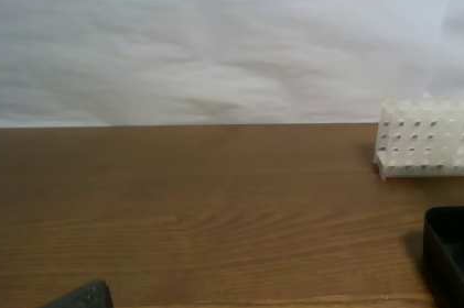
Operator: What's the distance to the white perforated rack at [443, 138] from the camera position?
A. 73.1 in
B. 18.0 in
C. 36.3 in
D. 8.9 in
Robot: B
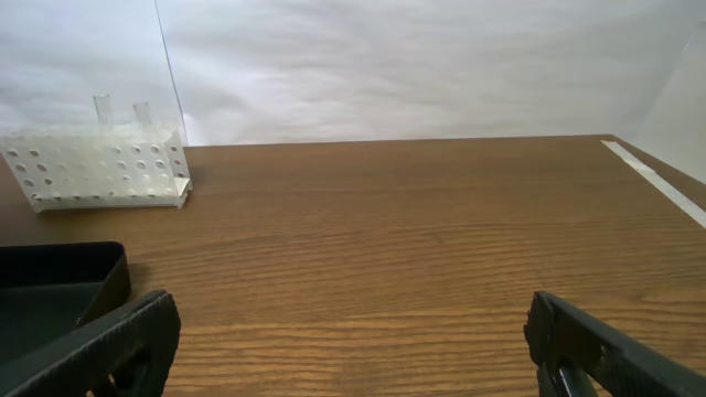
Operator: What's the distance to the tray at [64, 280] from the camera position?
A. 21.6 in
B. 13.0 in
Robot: B
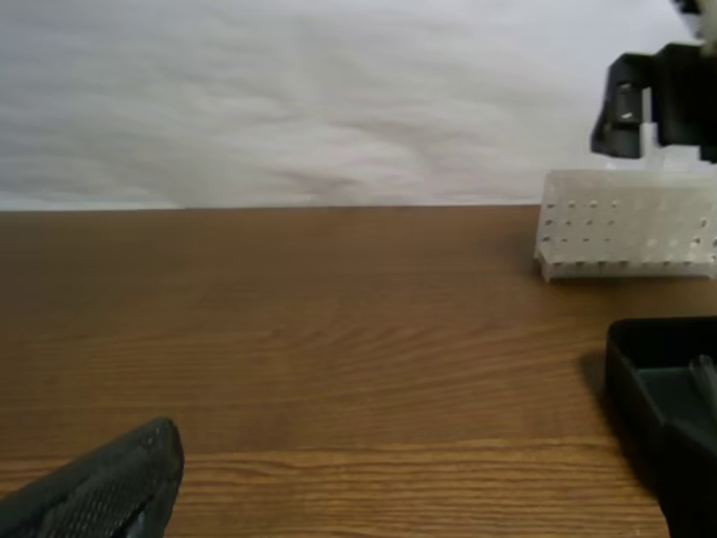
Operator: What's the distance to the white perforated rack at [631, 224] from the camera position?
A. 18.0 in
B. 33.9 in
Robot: A
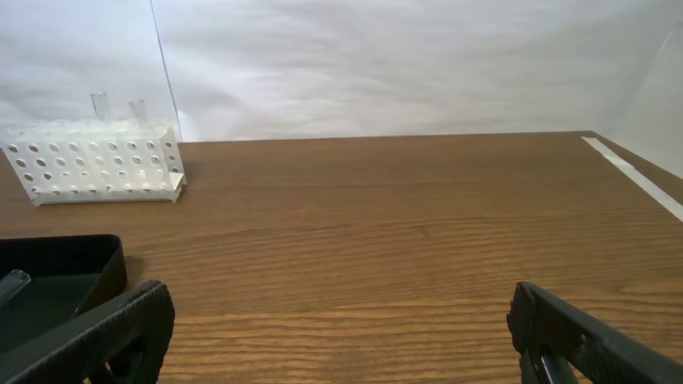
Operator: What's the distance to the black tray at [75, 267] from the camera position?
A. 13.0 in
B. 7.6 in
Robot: A
